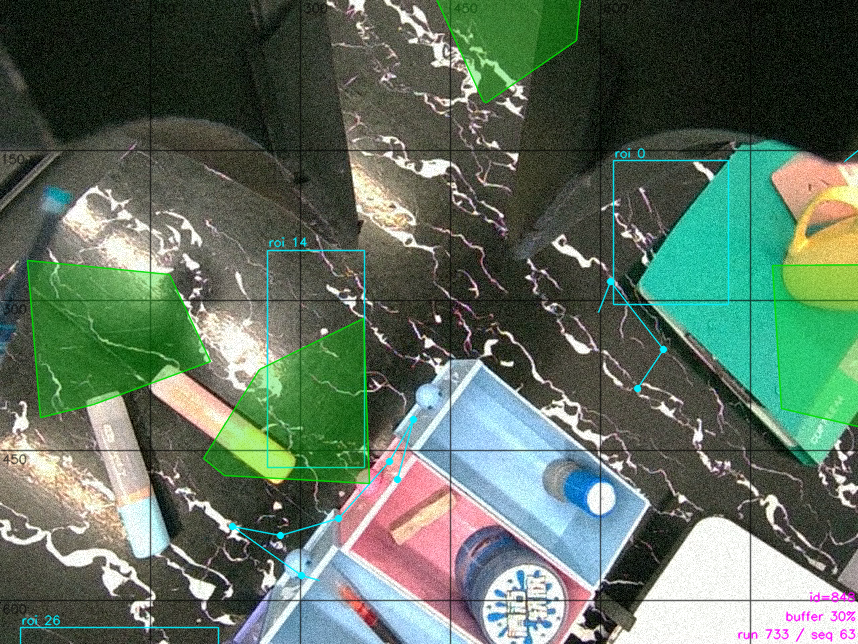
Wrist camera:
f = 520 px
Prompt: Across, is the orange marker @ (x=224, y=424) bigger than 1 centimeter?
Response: yes

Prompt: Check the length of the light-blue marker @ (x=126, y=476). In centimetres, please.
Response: about 11.7 centimeters

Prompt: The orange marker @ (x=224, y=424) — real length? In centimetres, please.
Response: about 11.7 centimeters

